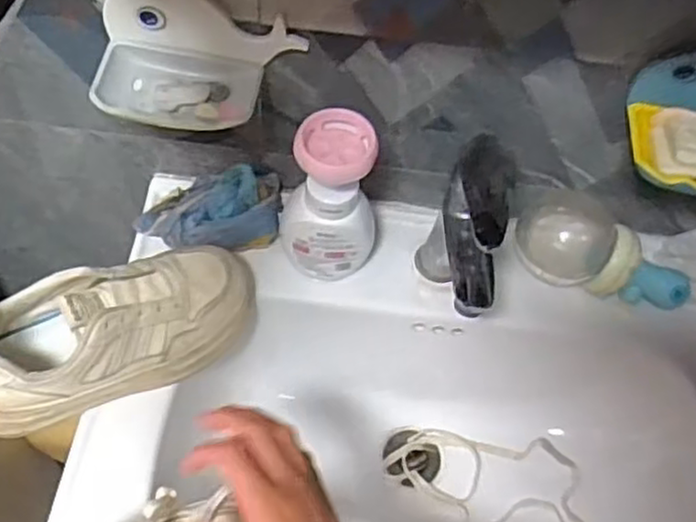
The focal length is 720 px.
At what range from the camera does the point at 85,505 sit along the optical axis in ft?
1.78

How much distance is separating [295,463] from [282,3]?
334 millimetres

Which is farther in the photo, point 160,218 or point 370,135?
point 160,218

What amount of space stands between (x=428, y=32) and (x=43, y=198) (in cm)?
44.5

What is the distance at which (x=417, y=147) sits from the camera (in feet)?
2.23

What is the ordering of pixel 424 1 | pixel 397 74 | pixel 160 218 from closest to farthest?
pixel 424 1 → pixel 397 74 → pixel 160 218

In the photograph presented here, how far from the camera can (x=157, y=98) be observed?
1.862ft

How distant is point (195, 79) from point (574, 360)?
44.0 cm

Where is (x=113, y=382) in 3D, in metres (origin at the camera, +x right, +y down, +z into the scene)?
(-0.184, 0.095, 0.556)

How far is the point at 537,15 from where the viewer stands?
54.1 centimetres

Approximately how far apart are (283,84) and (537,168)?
241 mm

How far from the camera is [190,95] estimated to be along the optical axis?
1.863 feet

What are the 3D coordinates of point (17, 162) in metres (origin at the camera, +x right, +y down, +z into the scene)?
(-0.337, -0.101, 0.718)

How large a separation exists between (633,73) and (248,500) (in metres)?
0.43

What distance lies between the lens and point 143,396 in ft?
1.93

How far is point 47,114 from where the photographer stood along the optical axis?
2.172 feet

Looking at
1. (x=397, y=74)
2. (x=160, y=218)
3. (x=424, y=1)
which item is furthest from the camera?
(x=160, y=218)

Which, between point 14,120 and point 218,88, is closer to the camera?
point 218,88

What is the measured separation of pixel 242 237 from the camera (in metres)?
0.65

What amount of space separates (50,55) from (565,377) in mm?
563

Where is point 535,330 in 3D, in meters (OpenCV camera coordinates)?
(0.181, 0.067, 0.712)

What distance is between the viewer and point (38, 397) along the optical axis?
0.53 meters

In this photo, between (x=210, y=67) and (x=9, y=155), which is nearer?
(x=210, y=67)
